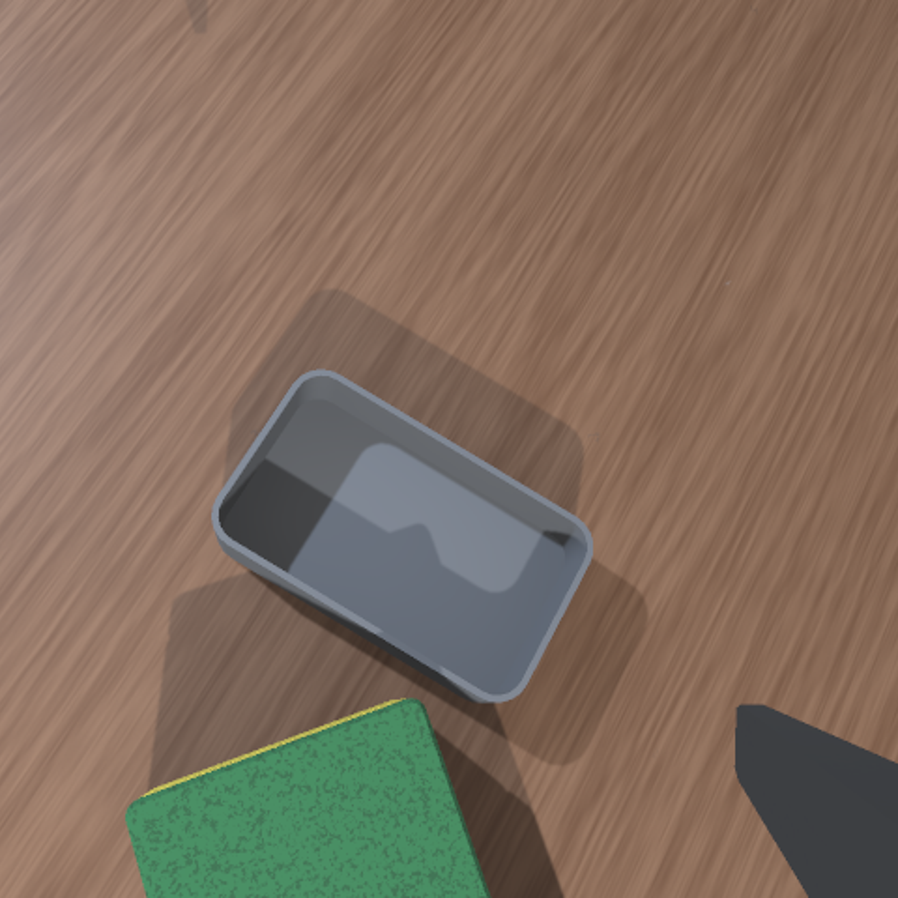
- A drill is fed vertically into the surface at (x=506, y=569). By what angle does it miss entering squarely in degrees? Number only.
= 0
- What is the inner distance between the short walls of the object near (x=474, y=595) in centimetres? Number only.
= 9
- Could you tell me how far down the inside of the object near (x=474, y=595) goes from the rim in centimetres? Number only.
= 2
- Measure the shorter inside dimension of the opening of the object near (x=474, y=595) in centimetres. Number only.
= 5
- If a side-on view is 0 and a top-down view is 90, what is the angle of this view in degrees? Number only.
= 72
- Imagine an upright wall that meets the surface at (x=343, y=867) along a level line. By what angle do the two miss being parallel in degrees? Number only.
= 90
